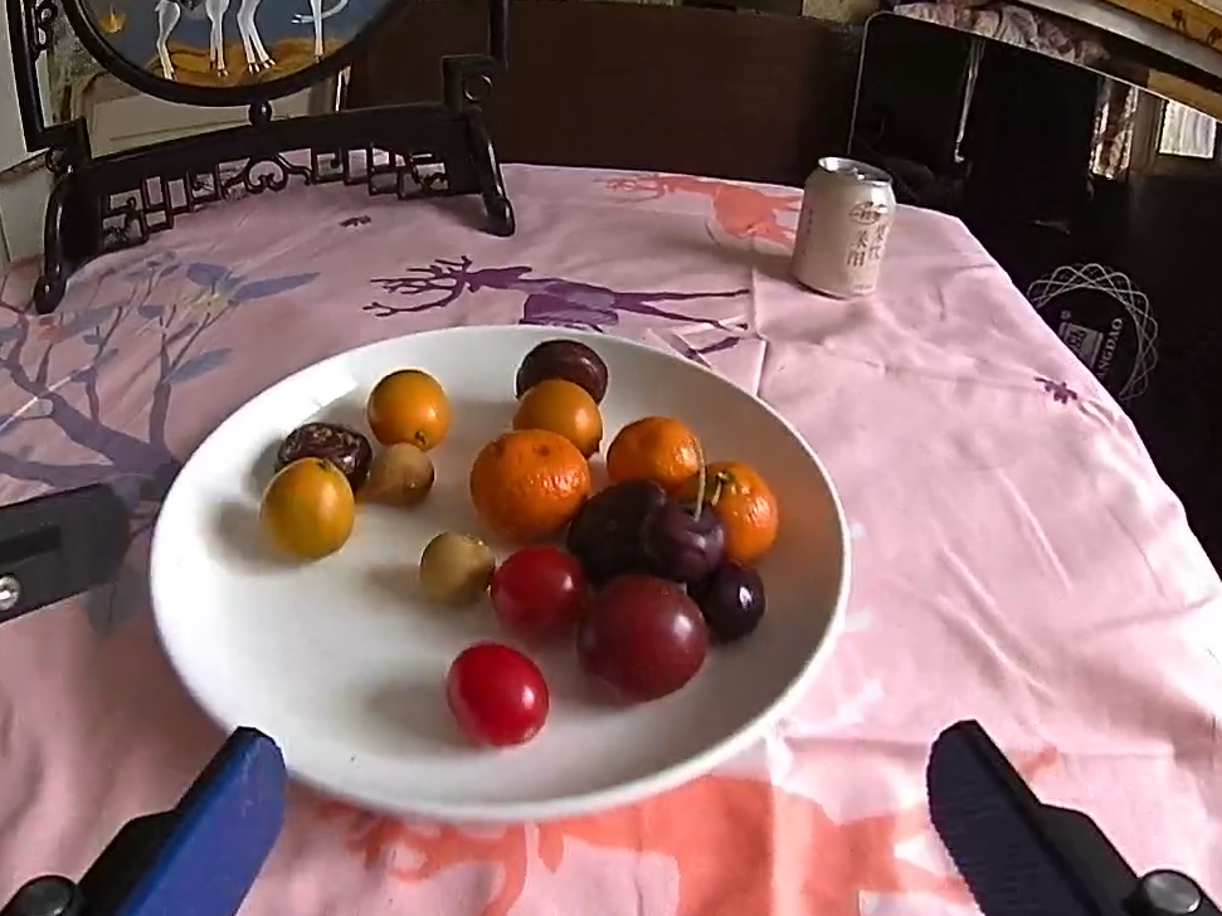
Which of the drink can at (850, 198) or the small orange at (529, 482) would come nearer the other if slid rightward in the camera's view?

The small orange

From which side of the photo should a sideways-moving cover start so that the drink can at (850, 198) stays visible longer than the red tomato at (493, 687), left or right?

Left

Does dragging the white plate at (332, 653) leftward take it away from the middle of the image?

Yes

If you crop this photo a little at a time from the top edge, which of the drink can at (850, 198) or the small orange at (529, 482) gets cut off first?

The drink can

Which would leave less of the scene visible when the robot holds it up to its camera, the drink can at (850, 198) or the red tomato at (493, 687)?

The drink can

